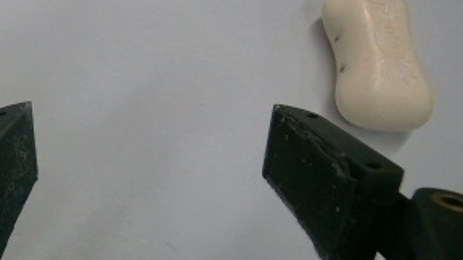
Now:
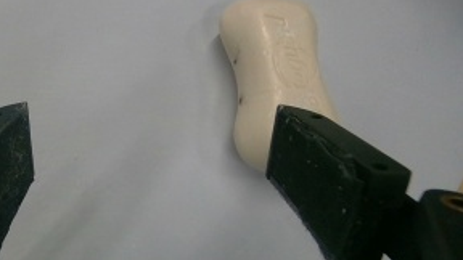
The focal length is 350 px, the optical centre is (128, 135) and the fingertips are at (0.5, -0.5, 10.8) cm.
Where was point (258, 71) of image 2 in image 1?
[361, 44]
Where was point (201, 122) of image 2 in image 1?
[303, 87]
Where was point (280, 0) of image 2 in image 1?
out of view
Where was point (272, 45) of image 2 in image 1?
[374, 24]
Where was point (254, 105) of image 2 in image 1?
[357, 71]
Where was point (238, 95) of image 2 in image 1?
[338, 65]
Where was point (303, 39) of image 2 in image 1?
[400, 21]
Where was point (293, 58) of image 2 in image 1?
[392, 35]
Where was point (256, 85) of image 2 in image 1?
[359, 55]
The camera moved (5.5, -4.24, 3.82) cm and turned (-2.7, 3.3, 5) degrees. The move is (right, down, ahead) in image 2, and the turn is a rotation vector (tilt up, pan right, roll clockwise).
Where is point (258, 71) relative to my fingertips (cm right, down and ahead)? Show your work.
Match in image 1: (361, 44)
Lens distortion: small
With the camera's turn undone = (361, 44) rotated by (2.7, -3.3, -5) degrees = (327, 11)
Disparity in x = 327 - 258 = 69 px
Pixels from centre = 327 - 128 = 199 px
Depth = (focal length × move right - pixels from centre × move ahead) / disparity = (350 × 5.5 - 199 × 3.82) / 69 = (1925 - 760.18) / 69 = 1164.82 / 69 = 16.9 cm
Right of the camera = (x - centre x) × depth / focal length = (258 - 128) × 16.9 / 350 = 6.3 cm
Down from the camera = (y - centre y) × depth / focal length = (71 - 135) × 16.9 / 350 = -3.1 cm
Offset = (right, down, depth) - fingertips = (6.3, -3.1, 16.9) - (0.5, -0.5, 10.8) = (5.8, -2.6, 6.1) cm
Between the fingers? no
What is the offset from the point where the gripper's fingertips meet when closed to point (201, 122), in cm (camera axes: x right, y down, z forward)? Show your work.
Match in image 1: (303, 87)
Lens distortion: small
With the camera's turn undone = (303, 87) rotated by (2.7, -3.3, -5) degrees = (274, 58)
Disparity in x = 274 - 201 = 73 px
Pixels from centre = 274 - 128 = 146 px
Depth = (focal length × move right - pixels from centre × move ahead) / disparity = (350 × 5.5 - 146 × 3.82) / 73 = (1925 - 557.72) / 73 = 1367.28 / 73 = 18.7 cm
Right of the camera = (x - centre x) × depth / focal length = (201 - 128) × 18.7 / 350 = 3.9 cm
Down from the camera = (y - centre y) × depth / focal length = (122 - 135) × 18.7 / 350 = -0.7 cm
Offset = (right, down, depth) - fingertips = (3.9, -0.7, 18.7) - (0.5, -0.5, 10.8) = (3.4, -0.2, 7.9) cm
Between the fingers? no
